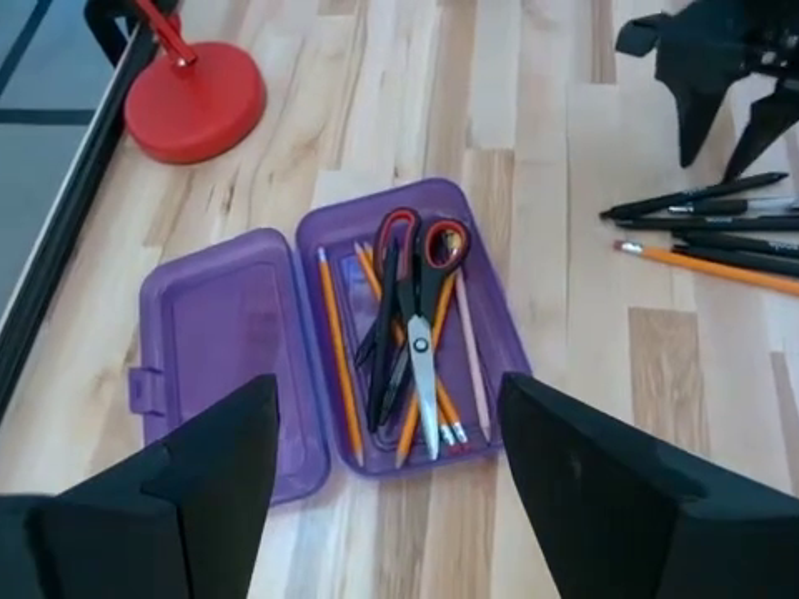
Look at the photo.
[request] From which side of the photo should a sideways-moving cover start so that the pen located at [628, 210] stays visible longer than the lid located at [225, 331], right or left?
[reply] Left.
[request] If air were blown at the lid located at [225, 331] from the outside inward toward the photo's middle, which way would the lid located at [225, 331] be pushed, right or left?
[reply] Right.
[request] Where, left or right, would the pen located at [628, 210] be in a top-bottom flipped copy of the picture?
[reply] Right.
